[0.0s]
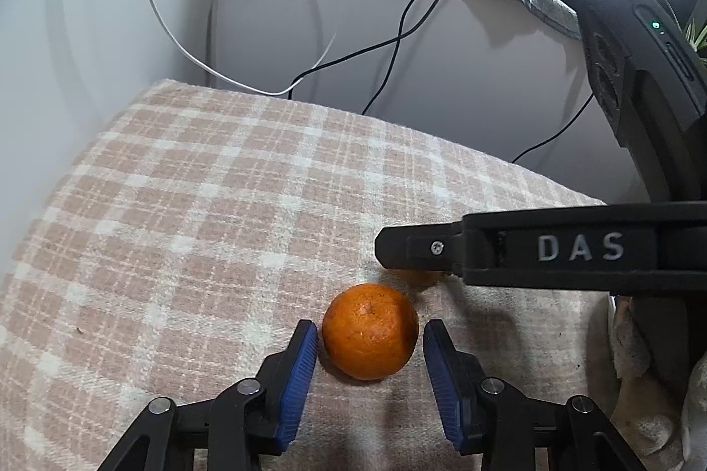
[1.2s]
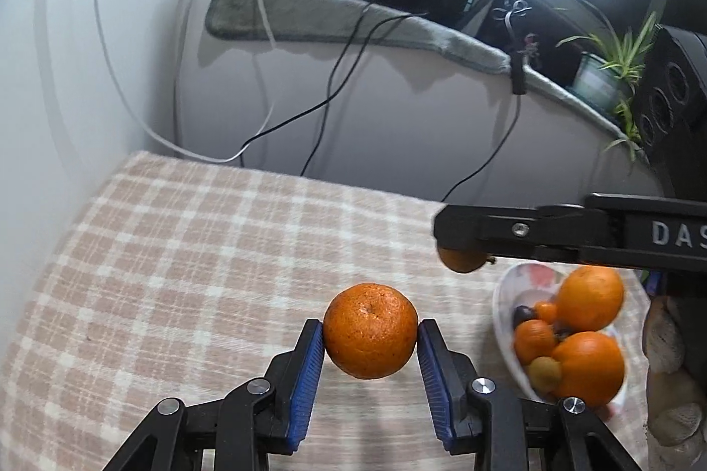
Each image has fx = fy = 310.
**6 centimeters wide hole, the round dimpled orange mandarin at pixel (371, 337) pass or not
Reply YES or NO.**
YES.

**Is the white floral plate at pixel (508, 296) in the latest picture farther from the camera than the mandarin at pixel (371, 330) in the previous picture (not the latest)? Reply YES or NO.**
YES.

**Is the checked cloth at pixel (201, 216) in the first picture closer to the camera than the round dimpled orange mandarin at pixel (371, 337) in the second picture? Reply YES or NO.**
NO.

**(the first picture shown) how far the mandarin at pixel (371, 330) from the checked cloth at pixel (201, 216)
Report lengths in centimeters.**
Around 10.7 centimeters.

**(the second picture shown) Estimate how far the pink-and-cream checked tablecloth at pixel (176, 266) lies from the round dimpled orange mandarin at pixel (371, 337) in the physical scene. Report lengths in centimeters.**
Around 17.6 centimeters.

